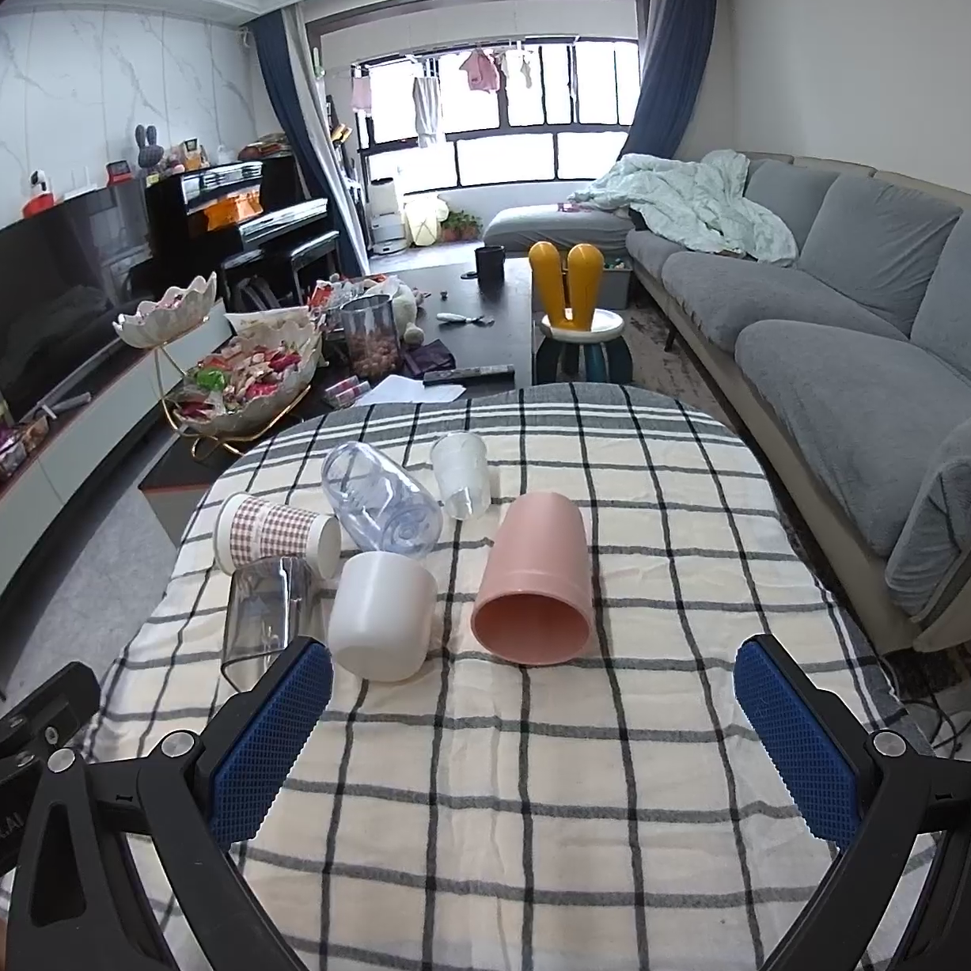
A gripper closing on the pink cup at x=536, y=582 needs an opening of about 6.8 cm.
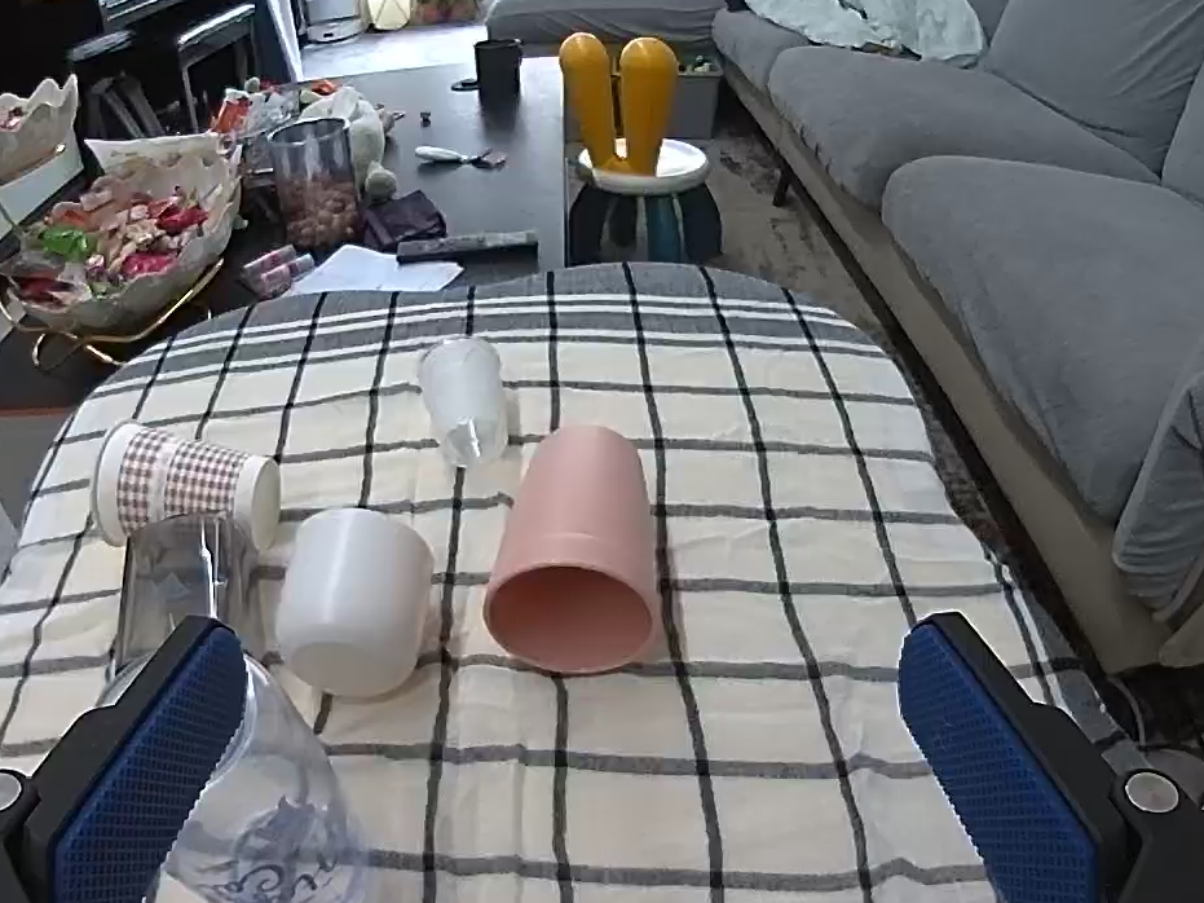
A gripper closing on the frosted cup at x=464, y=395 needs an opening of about 4.7 cm.
